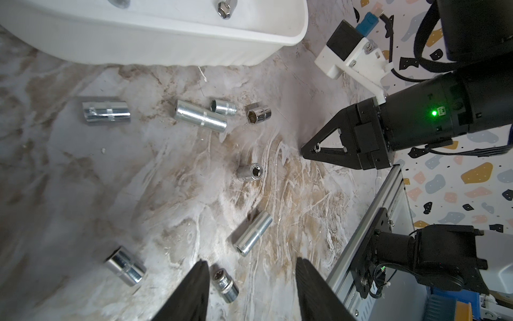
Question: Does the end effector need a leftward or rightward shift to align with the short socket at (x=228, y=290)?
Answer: left

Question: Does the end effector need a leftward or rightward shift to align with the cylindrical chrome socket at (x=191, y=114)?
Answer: left

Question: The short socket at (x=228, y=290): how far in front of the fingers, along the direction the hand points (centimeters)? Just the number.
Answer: 3.7

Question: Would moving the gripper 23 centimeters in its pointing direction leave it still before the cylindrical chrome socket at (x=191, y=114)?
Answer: No

